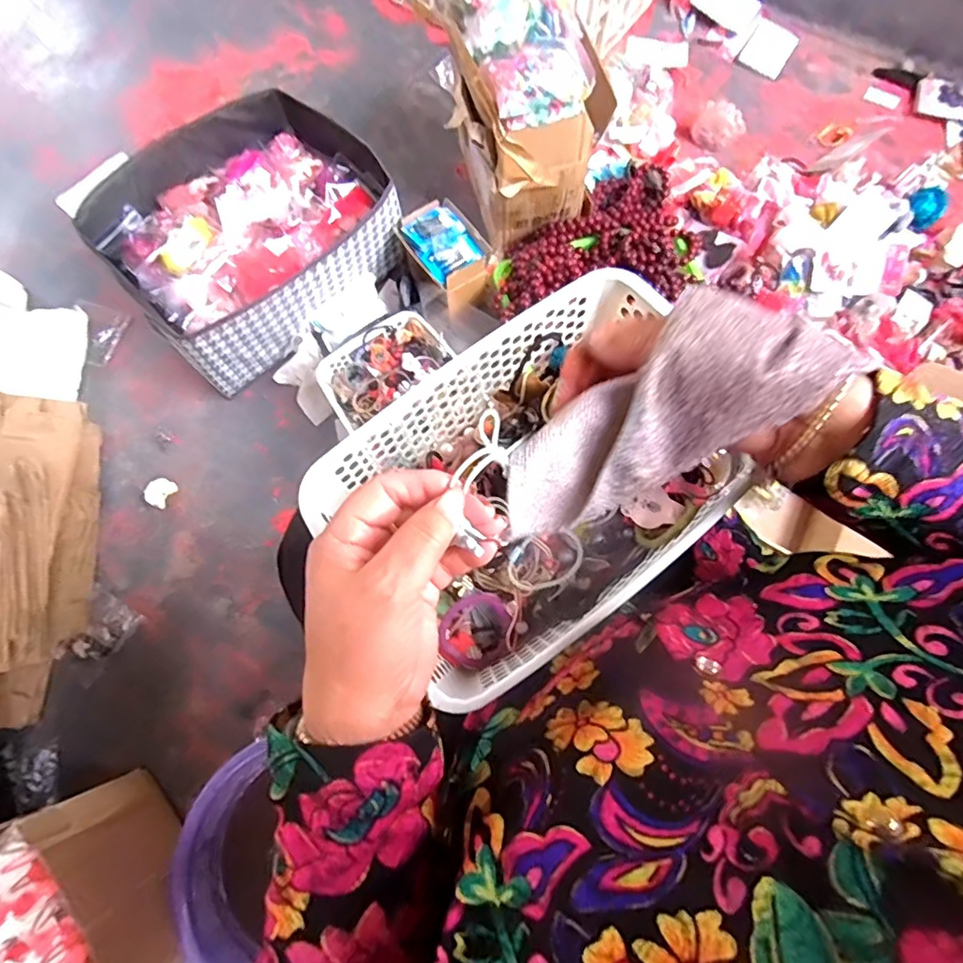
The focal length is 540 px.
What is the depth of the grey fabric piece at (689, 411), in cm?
27.9
